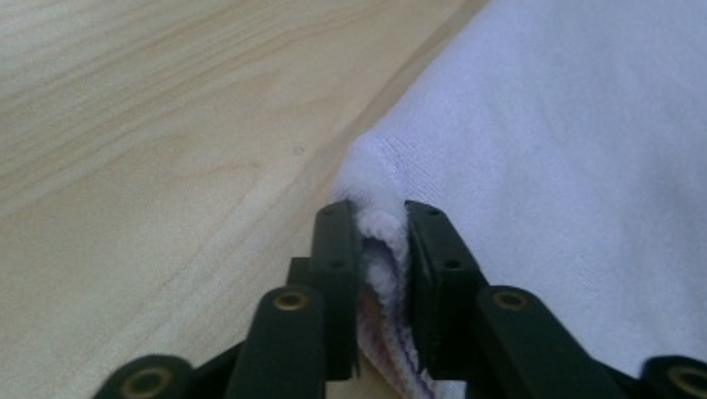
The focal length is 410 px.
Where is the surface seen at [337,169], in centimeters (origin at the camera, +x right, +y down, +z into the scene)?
(-0.5, -1.0, 13.1)

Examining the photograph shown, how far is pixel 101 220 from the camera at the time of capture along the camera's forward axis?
10.1 cm

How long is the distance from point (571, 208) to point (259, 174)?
4.47 inches

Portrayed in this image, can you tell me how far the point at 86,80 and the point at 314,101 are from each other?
6.9 centimetres

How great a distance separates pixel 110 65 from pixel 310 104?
6.2 centimetres

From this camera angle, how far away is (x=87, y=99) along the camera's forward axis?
11.4 cm

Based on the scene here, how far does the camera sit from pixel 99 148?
0.357 ft

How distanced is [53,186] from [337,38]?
0.109 m

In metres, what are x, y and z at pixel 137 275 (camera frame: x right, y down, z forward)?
(-0.053, 0.019, 0.098)

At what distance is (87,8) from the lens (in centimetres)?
12.8

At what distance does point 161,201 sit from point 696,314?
0.182m

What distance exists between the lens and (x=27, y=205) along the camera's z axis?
9.6 cm

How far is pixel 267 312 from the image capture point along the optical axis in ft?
0.214

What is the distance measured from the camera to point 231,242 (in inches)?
4.32

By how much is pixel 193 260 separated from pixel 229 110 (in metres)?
0.050

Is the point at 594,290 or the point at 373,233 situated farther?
the point at 594,290

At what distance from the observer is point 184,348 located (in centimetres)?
9.4

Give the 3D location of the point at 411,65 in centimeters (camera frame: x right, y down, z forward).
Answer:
(2.3, -5.4, 16.8)

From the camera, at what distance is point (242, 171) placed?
0.395 feet

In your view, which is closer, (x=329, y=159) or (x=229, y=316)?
(x=229, y=316)

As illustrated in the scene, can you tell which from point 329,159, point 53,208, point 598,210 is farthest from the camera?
point 598,210

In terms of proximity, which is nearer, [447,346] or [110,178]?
[447,346]

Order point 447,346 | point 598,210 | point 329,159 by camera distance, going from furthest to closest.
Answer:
point 598,210 > point 329,159 > point 447,346
